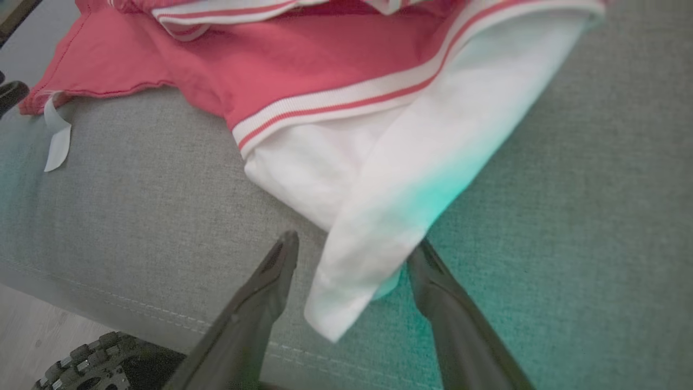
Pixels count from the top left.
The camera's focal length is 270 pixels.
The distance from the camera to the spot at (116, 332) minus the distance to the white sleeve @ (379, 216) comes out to 7 cm.
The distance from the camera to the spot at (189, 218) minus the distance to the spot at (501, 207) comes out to 4 cm.
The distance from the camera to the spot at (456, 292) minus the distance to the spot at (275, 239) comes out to -6 cm.
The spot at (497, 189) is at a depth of 11 cm.
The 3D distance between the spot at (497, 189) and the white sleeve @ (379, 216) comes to 6 cm.
